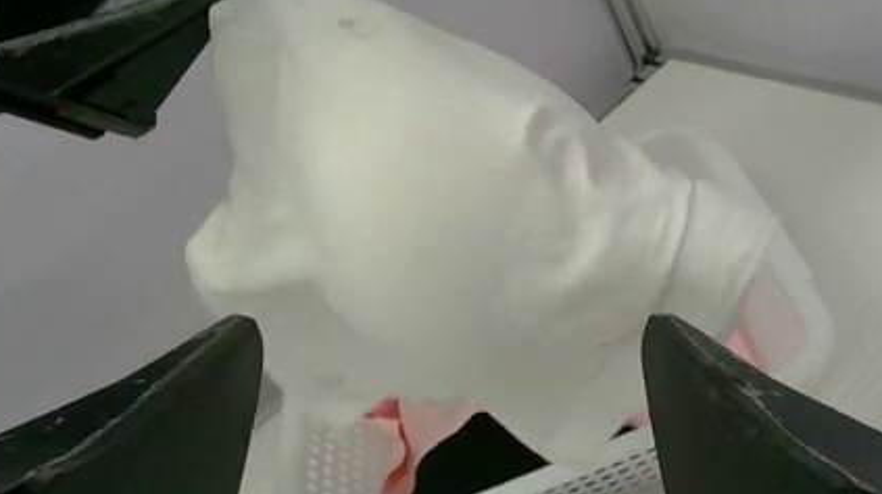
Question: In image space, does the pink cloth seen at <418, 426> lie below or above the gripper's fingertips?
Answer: Below.

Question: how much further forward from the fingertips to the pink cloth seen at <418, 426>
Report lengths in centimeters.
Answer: 16.7 centimeters.

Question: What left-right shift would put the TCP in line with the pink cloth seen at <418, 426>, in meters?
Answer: 0.031 meters to the left.

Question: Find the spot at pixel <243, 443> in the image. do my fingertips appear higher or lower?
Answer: Higher.

